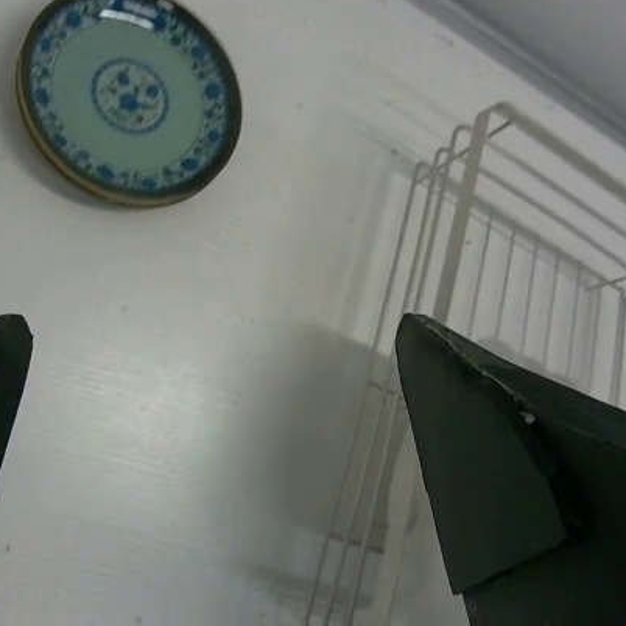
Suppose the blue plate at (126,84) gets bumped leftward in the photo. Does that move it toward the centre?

no

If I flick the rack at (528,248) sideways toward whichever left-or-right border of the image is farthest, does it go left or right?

left

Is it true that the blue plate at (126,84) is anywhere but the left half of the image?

no

